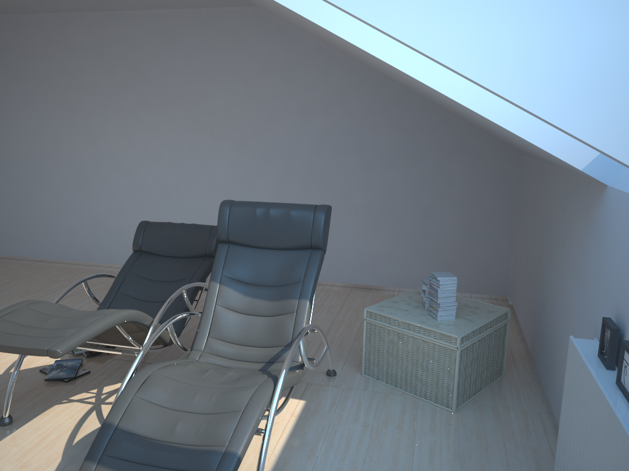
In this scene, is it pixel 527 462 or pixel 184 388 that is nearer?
pixel 184 388

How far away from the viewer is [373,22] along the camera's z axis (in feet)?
4.41

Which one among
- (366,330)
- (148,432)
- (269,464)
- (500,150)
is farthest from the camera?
(500,150)

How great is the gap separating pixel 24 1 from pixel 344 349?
4.77m

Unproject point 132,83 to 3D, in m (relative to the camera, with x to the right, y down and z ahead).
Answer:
(-2.04, -1.71, 6.11)

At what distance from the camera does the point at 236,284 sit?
344 centimetres

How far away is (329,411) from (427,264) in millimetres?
2709

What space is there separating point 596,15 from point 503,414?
276 cm

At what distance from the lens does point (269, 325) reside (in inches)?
130

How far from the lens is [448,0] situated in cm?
130

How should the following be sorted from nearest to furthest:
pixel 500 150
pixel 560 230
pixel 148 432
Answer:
pixel 148 432 < pixel 560 230 < pixel 500 150

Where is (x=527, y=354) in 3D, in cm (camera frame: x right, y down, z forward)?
(169, 94, 431)

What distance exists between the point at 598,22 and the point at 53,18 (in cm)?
643

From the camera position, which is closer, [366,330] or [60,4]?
[366,330]

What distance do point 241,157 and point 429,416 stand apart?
3.62 metres

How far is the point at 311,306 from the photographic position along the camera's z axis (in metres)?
3.30

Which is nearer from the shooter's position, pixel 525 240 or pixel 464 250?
pixel 525 240

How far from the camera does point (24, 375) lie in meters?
3.81

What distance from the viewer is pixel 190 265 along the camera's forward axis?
4202mm

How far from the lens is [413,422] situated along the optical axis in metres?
3.29

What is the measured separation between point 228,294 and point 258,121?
9.64ft

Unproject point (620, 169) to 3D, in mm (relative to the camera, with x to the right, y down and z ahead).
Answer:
(1425, -308, 2539)

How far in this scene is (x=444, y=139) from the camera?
5.46 meters
